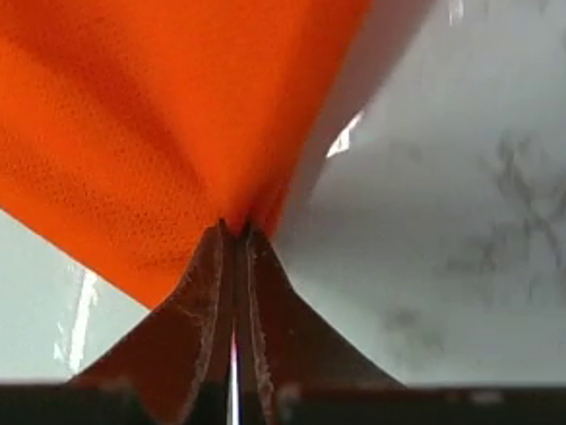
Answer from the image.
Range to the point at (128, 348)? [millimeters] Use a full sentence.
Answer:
The distance between the lens and the point at (128, 348) is 91 mm.
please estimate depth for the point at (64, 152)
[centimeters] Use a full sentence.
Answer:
The point at (64, 152) has a depth from the camera of 16.3 cm.
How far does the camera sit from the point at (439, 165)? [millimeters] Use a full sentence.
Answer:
Seen from the camera, the point at (439, 165) lies at a depth of 129 mm.
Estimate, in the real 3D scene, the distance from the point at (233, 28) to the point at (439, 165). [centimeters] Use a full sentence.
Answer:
The actual distance between the point at (233, 28) and the point at (439, 165) is close to 4.2 cm.
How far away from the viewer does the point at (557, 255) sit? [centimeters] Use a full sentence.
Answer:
Along the camera's viewing axis, the point at (557, 255) is 12.4 cm out.
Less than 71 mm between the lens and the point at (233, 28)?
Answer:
no
